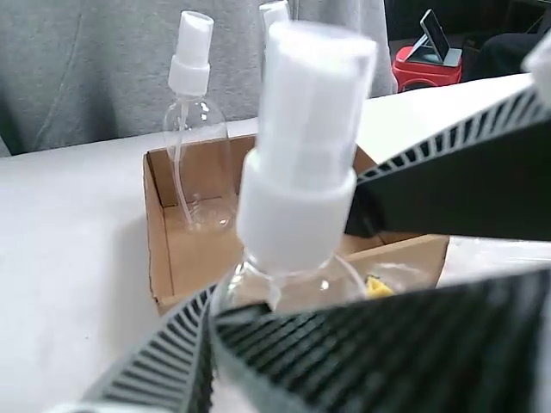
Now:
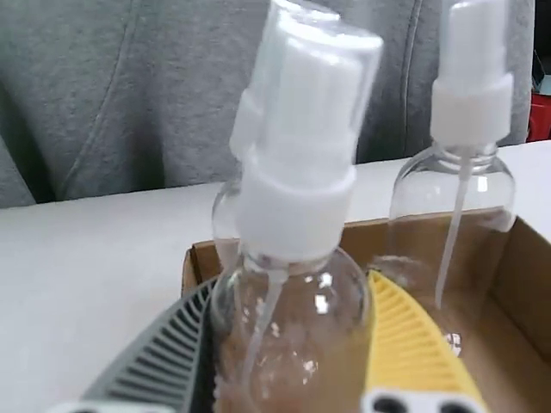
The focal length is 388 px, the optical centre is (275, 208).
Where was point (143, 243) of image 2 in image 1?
[108, 170]
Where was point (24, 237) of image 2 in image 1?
[17, 173]
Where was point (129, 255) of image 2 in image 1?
[99, 178]
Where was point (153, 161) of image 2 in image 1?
[107, 119]
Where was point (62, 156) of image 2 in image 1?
[33, 118]
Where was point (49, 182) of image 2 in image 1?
[23, 141]
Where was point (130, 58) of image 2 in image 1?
[85, 39]
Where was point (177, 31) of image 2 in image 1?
[120, 17]
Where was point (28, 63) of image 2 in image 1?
[4, 45]
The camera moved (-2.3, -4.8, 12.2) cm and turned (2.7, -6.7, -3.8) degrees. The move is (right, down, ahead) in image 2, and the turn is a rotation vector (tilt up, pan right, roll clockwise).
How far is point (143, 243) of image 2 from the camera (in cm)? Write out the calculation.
Match in image 1: (108, 170)
Lens distortion: small
Corrected for the turn = (108, 170) rotated by (-2.7, 6.7, 3.8) degrees = (162, 181)
Parallax in y = 181 - 243 = -62 px
Pixels from centre = 181 - 208 = -27 px
Depth = (focal length * move down - pixels from centre * move ahead) / parallax = (388 * (-4.8) - (-27) * 12.2) / (-62) = (-1862.4 - (-329.4)) / (-62) = -1533 / (-62) = 24.7 cm
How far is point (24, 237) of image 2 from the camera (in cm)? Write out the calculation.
Match in image 1: (17, 173)
Lens distortion: small
Corrected for the turn = (17, 173) rotated by (-2.7, 6.7, 3.8) degrees = (81, 179)
Parallax in y = 179 - 237 = -58 px
Pixels from centre = 179 - 208 = -29 px
Depth = (focal length * move down - pixels from centre * move ahead) / parallax = (388 * (-4.8) - (-29) * 12.2) / (-58) = (-1862.4 - (-353.8)) / (-58) = -1508.6 / (-58) = 26.0 cm
